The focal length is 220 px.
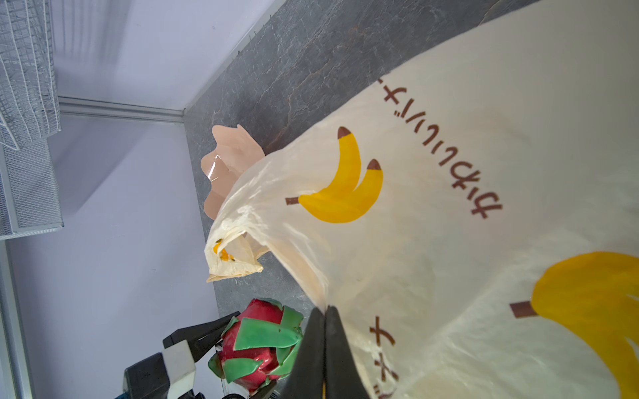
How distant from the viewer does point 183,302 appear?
692 millimetres

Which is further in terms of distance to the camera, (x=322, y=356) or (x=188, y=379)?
(x=188, y=379)

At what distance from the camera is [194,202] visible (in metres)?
0.746

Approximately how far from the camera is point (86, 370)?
0.539 metres

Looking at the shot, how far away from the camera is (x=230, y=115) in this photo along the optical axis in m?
0.509

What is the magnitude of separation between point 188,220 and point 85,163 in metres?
0.280

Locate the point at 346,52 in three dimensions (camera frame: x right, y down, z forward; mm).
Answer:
(33, -174, 296)

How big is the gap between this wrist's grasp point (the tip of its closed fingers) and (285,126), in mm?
344

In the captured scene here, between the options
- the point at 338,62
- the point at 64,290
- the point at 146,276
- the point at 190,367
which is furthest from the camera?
the point at 146,276

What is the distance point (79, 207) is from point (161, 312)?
0.336 metres

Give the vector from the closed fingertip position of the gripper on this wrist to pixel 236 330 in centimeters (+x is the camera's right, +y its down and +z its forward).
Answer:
(-10.1, 10.3, 17.2)

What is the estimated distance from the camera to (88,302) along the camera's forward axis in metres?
0.553

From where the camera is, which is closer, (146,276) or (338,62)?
(338,62)

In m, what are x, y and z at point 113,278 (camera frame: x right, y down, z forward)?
(-0.550, 0.211, 0.589)

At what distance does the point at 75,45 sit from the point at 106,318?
58.3cm

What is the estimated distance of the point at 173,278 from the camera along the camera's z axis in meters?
0.681

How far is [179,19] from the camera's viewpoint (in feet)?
1.324

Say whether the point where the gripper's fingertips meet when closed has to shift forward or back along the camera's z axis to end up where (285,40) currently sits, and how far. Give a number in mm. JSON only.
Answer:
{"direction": "forward", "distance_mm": 272}

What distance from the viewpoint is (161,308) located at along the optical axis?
0.653 meters

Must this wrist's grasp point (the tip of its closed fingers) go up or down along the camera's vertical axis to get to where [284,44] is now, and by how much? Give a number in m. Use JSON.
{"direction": "up", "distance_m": 0.280}

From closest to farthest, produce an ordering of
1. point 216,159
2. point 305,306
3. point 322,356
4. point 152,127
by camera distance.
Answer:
1. point 322,356
2. point 305,306
3. point 216,159
4. point 152,127

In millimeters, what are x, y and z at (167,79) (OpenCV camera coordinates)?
(-385, -265, 558)

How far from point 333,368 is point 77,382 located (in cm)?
83.1

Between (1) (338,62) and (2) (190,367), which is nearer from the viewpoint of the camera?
(2) (190,367)

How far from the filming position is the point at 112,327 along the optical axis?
22.74 inches

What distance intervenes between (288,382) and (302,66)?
0.372 meters

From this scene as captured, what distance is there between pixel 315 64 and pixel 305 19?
66 millimetres
